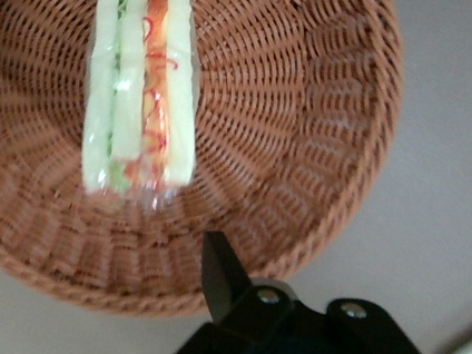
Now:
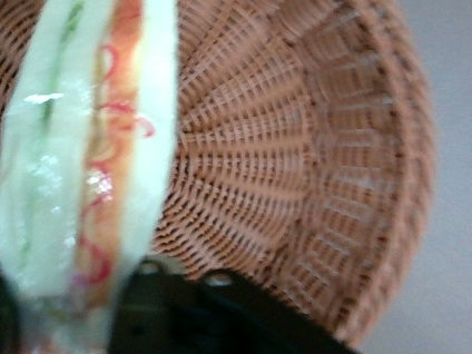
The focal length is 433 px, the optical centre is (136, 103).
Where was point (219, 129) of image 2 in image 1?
[231, 70]
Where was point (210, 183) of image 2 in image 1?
[218, 114]
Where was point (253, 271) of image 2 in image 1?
[243, 194]
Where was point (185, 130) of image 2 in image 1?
[202, 68]
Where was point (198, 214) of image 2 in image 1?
[205, 140]
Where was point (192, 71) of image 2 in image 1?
[213, 19]
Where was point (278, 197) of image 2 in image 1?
[272, 133]
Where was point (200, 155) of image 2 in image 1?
[213, 90]
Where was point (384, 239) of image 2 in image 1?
[353, 167]
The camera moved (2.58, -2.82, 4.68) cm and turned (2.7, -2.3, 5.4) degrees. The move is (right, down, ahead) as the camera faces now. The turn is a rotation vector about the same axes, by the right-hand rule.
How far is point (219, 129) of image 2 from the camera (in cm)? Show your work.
Same point in image 1: (231, 70)
Lens distortion: small
Without the rotation = (231, 70) rotated by (-2.7, 2.3, -5.4) degrees = (246, 81)
Disparity in y = 81 − 129 = -48 px
Pixels from centre = 81 − 103 = -22 px
Depth = (focal length × move down − pixels from centre × move ahead) / disparity = (433 × (-2.82) − (-22) × 4.68) / (-48) = (-1221.06 − (-102.96)) / (-48) = -1118.1 / (-48) = 23.3 cm
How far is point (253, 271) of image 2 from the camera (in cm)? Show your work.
Same point in image 1: (243, 194)
Lens distortion: small
Without the rotation = (243, 194) rotated by (-2.7, 2.3, -5.4) degrees = (272, 205)
Disparity in y = 205 − 271 = -66 px
Pixels from centre = 205 − 103 = 102 px
Depth = (focal length × move down − pixels from centre × move ahead) / disparity = (433 × (-2.82) − 102 × 4.68) / (-66) = (-1221.06 − 477.36) / (-66) = -1698.42 / (-66) = 25.7 cm
